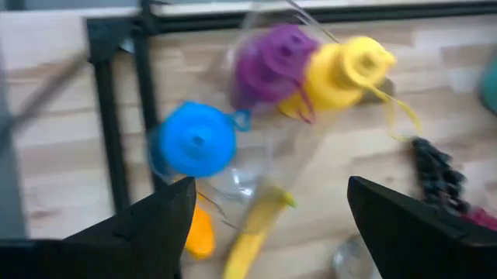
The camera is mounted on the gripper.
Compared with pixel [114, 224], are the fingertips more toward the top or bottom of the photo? The fingertips are closer to the top edge than pixel [114, 224].
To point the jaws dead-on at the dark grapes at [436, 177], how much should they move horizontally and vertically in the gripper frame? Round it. Aligning the claw with the dark grapes at [436, 177] in the tool frame takes 30 centimeters right and 15 centimeters down.
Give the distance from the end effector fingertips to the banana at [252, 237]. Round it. About 29 centimeters from the banana at [252, 237].
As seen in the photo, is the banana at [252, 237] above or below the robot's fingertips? In the photo, the banana at [252, 237] is below the robot's fingertips.
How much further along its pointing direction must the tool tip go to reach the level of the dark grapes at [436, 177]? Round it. 28 centimeters in the pointing direction.
